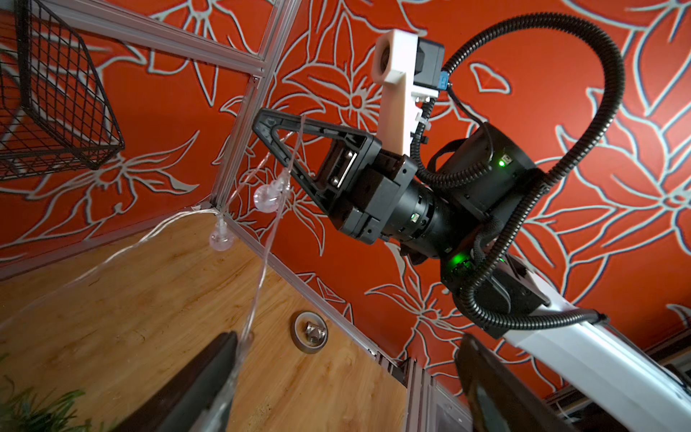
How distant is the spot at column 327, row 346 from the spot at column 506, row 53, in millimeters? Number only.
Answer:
679
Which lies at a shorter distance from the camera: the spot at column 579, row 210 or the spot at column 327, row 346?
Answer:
spot at column 579, row 210
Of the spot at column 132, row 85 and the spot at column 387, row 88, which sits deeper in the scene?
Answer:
spot at column 132, row 85
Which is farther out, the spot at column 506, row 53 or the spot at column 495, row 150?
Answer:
spot at column 506, row 53
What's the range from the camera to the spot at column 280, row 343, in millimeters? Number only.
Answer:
525
